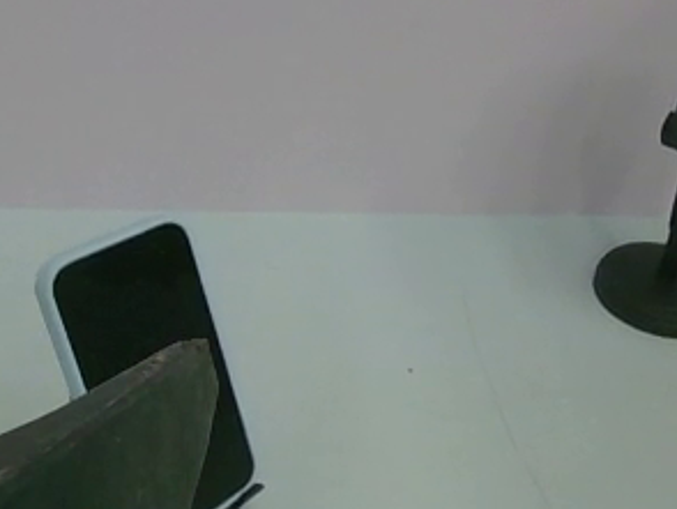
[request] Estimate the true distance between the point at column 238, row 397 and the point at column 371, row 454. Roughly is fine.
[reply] 10 cm
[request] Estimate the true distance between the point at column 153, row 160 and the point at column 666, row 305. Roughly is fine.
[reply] 42 cm
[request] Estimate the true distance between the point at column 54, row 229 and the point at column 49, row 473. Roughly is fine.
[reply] 67 cm
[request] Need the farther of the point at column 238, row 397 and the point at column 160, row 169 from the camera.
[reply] the point at column 160, row 169
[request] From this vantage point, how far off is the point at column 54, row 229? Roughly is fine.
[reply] 74 cm
